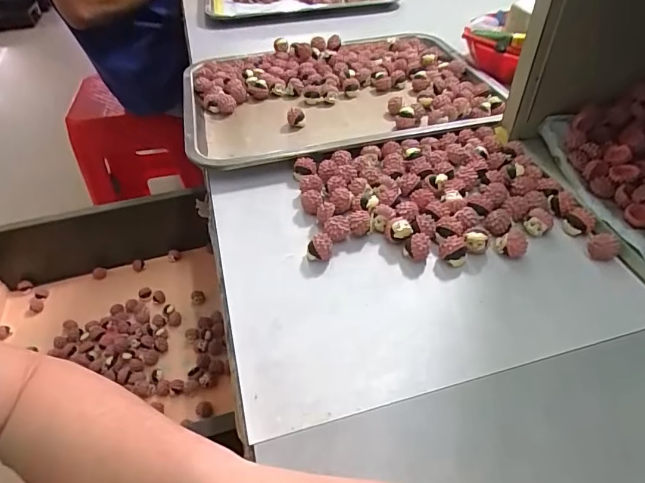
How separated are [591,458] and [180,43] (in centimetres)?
104.7

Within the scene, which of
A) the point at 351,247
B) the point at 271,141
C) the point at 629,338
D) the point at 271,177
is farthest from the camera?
the point at 271,141

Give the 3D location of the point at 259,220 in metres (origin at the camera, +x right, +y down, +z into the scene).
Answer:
(-0.055, -0.018, 0.371)

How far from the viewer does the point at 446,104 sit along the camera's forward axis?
0.455 m

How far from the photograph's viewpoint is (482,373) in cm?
25.6

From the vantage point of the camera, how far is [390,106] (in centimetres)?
47.1

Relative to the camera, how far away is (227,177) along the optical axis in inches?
16.32

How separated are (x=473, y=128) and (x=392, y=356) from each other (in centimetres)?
26.7

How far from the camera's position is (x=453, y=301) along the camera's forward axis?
0.293 meters

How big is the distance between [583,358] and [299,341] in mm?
176

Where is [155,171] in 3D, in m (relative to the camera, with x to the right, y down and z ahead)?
(-0.648, -0.272, 1.645)

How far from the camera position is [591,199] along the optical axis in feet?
1.136

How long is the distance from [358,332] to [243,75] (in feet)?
1.291

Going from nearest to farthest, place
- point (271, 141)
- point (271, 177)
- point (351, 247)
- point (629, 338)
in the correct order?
1. point (629, 338)
2. point (351, 247)
3. point (271, 177)
4. point (271, 141)

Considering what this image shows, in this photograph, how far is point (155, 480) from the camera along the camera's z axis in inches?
7.66

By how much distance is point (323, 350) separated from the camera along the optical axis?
0.884 feet

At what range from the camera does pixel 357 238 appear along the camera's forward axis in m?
0.343

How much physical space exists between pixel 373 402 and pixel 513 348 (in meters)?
0.096

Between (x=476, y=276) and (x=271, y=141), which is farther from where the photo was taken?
(x=271, y=141)

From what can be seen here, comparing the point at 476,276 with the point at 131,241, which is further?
the point at 131,241

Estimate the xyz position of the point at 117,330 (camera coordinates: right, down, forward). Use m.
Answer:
(-0.312, 0.135, 0.642)

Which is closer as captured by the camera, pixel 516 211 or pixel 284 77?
pixel 516 211

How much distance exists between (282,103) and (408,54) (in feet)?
0.636
